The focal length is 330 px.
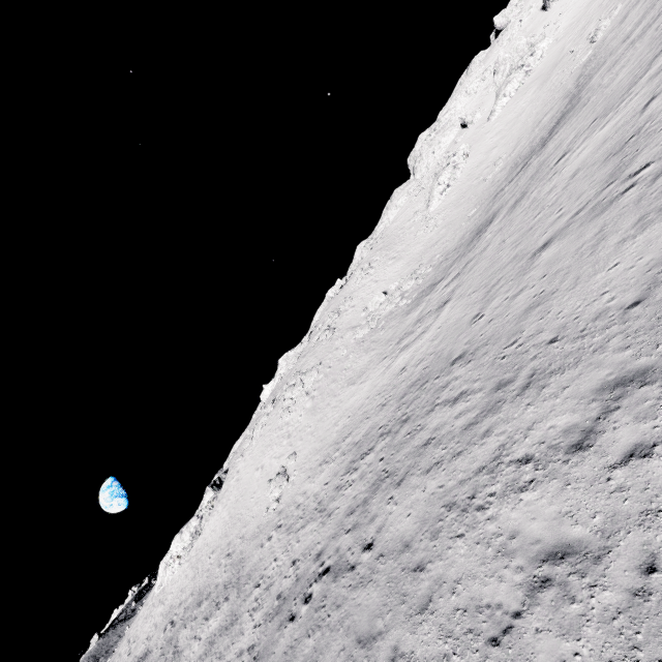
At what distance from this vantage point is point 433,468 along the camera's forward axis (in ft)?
37.5

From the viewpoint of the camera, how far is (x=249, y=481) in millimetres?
35844

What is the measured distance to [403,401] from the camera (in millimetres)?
18047

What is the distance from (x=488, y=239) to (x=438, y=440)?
17.5 m

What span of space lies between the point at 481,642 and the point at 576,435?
464 centimetres

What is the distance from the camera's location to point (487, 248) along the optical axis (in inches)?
894

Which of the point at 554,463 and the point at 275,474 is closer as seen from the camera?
the point at 554,463

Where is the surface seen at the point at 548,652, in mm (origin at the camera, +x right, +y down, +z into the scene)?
(3469, 5117, 5273)

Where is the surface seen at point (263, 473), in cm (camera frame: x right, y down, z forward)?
(-695, 1458, 3394)

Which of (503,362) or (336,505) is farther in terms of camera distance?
(336,505)

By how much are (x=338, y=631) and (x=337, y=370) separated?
973 inches

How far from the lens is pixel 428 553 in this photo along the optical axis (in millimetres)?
8898

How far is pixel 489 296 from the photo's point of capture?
17.0m

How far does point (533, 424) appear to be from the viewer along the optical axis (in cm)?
884

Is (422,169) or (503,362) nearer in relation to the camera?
(503,362)

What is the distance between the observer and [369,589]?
10.1m

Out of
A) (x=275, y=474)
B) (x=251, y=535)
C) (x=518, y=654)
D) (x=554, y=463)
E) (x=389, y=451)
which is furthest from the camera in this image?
(x=275, y=474)

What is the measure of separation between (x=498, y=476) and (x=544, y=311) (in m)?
6.50

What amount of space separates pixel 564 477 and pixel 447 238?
108 feet

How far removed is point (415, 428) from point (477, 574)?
750cm

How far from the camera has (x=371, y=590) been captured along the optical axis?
9969 mm

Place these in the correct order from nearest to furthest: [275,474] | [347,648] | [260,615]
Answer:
[347,648] → [260,615] → [275,474]

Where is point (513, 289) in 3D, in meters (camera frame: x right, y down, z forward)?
(8.43, -1.93, 15.28)
